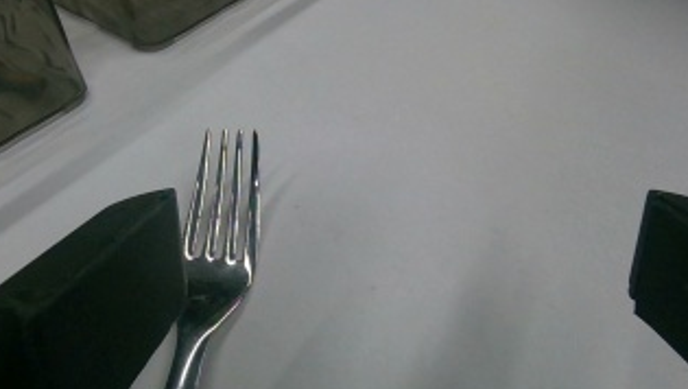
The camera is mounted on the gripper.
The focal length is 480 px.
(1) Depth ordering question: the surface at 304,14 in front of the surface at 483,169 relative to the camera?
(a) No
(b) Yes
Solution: a
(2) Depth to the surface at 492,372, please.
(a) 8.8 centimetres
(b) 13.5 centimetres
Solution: b
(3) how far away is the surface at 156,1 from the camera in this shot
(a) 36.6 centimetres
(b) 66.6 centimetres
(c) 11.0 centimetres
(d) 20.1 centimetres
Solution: d
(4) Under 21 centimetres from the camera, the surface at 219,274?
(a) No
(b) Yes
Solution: b
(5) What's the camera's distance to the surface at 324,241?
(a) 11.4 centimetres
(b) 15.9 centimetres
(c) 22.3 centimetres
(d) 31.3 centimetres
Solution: b
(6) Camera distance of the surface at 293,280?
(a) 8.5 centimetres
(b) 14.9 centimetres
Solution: b
